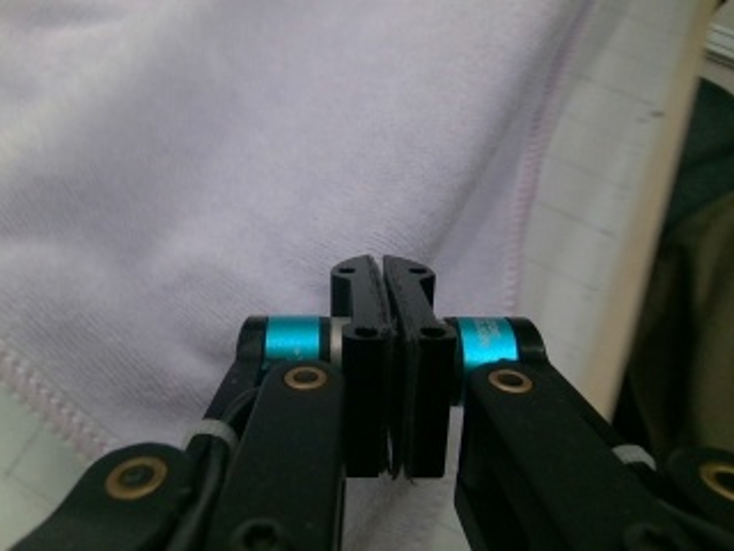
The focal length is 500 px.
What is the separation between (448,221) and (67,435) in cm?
10.6

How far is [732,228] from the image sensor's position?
256 mm

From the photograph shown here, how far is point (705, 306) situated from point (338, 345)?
214 millimetres

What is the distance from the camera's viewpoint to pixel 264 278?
12.3 cm

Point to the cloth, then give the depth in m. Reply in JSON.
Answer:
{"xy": [191, 173], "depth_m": 0.135}

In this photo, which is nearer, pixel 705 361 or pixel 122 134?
pixel 122 134

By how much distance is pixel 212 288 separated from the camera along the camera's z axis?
0.118 metres

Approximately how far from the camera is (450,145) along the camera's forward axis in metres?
0.149

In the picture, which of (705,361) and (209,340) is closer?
(209,340)

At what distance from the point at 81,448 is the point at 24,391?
0.052 feet

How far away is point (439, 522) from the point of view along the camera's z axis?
10.5cm

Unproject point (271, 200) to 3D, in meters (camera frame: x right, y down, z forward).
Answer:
(-0.027, -0.021, 0.138)

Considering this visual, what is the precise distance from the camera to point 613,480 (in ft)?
0.182

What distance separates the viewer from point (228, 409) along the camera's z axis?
0.070 m

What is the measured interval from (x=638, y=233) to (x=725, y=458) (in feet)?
0.383

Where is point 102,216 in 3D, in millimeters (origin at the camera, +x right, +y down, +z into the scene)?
(-64, -14, 116)

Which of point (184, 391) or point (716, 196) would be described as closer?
point (184, 391)

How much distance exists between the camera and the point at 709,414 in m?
0.209
